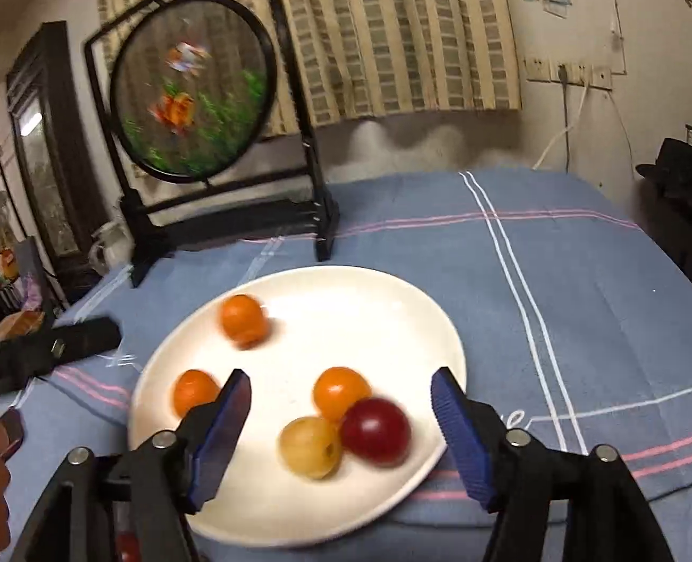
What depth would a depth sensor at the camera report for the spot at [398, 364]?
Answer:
23.4 cm
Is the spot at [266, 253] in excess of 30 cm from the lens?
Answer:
Yes
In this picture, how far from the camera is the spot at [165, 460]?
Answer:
6.2 cm
